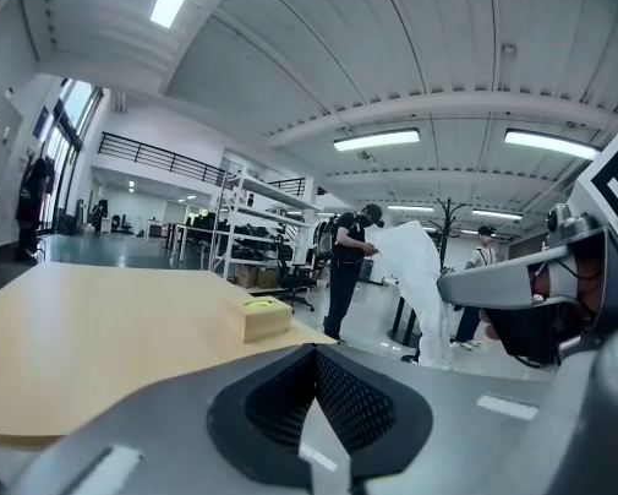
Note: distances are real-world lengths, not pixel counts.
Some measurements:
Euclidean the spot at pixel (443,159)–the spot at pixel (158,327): 379 cm
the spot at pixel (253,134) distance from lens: 288 cm
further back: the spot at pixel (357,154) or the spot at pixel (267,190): The spot at pixel (267,190)
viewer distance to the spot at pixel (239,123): 263 cm
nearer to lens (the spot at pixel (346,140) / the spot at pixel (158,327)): The spot at pixel (158,327)
